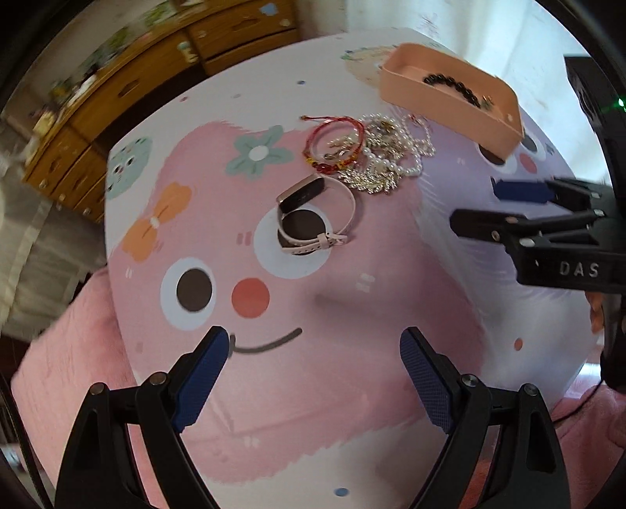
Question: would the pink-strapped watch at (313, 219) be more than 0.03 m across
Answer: Yes.

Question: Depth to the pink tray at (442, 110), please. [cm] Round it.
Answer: 20 cm.

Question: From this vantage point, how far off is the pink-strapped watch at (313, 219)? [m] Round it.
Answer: 0.21 m.

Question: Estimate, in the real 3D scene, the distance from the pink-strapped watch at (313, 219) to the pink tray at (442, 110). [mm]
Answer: 196 mm.

